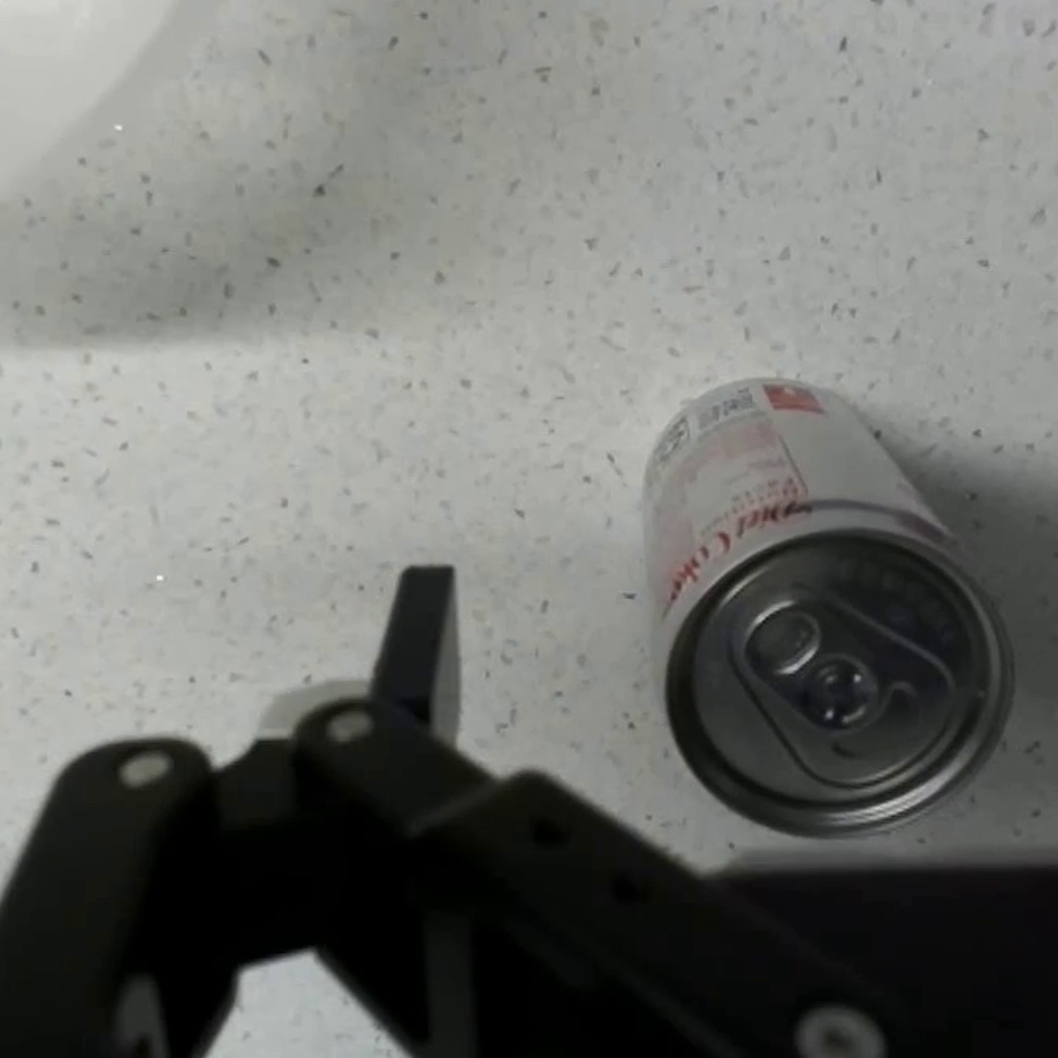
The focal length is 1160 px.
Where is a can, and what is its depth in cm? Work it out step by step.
Location: (833, 659)
Endpoints: (665, 692), (944, 526)
Apparent size = sqrt((944 - 665)**2 + (692 - 526)**2) = 325 px
Actual size ~ 4.8 cm
Distance from the camera = focal length * actual size / apparent size = 1160 * 4.8 / 325 = 17.1 cm
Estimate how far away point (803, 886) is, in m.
0.096
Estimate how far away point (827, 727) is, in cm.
17.6
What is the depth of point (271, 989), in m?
0.330
